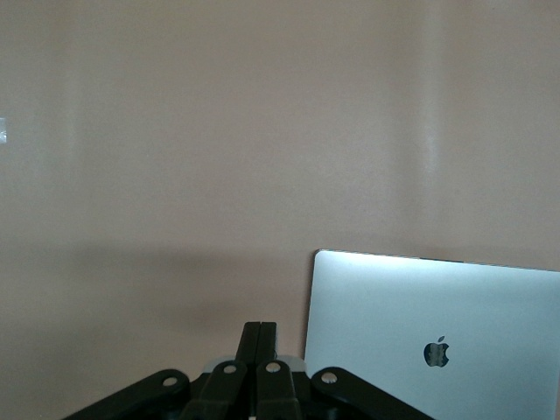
[request] Are the camera and the spot at column 22, row 384 less than 18 centimetres apart?
[reply] No
[request] Give a pixel on the laptop lid, and its distance along the optical axis in cm.
[reply] column 437, row 332, 39.7 centimetres
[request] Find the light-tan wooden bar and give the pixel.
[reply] No light-tan wooden bar in view, so I can't say.
